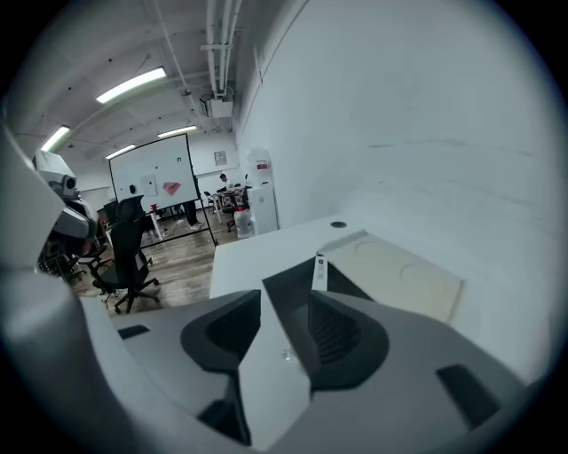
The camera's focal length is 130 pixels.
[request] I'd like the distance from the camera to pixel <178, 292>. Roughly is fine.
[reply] 111 cm, roughly.
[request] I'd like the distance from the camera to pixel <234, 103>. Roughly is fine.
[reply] 251 cm, roughly.
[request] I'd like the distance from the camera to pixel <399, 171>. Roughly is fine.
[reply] 32 cm, roughly.
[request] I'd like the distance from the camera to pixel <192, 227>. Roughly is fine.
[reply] 277 cm, roughly.
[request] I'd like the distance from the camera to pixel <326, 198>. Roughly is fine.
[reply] 71 cm, roughly.
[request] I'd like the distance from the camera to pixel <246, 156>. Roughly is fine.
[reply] 136 cm, roughly.
